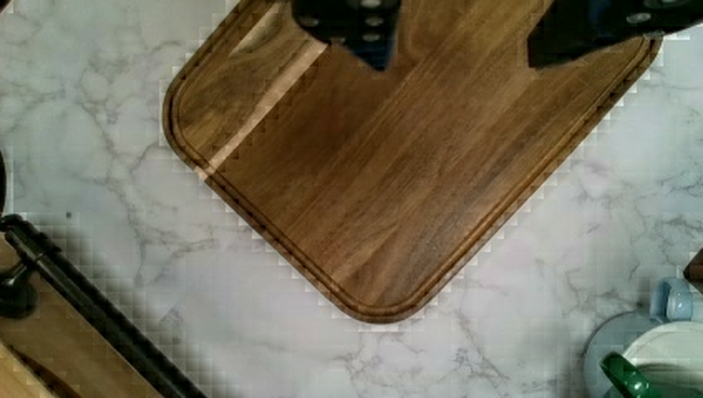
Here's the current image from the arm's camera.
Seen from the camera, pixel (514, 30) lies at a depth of 45.8 cm.
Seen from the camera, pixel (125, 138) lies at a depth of 49.2 cm.
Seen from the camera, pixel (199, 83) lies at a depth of 48.2 cm.
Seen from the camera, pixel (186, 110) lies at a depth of 48.2 cm.
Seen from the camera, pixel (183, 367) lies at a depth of 48.1 cm.
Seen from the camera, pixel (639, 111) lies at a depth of 46.1 cm.
